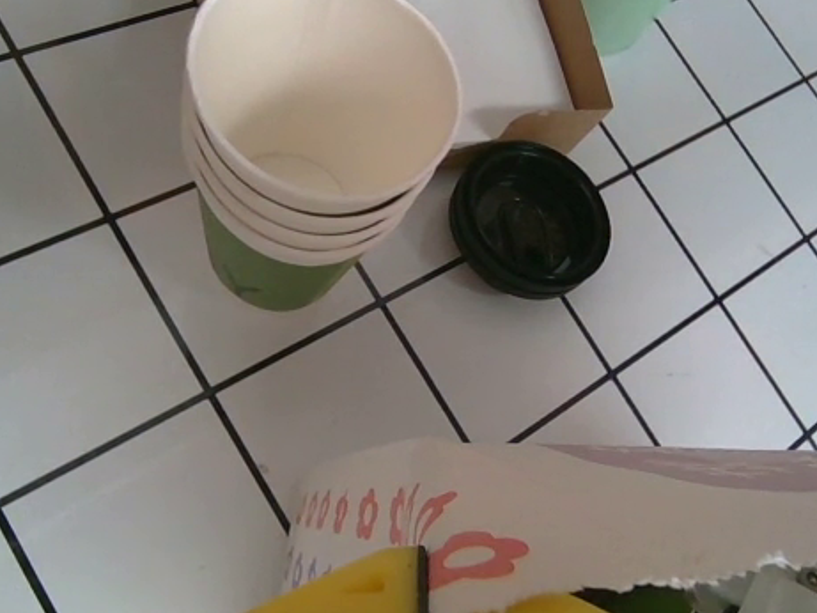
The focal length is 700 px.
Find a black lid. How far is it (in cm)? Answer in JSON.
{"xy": [529, 211], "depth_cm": 39.8}
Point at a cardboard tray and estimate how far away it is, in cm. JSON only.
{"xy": [559, 130], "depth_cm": 39.6}
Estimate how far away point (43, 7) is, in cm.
36.3
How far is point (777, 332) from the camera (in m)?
0.454
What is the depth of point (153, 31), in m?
0.379
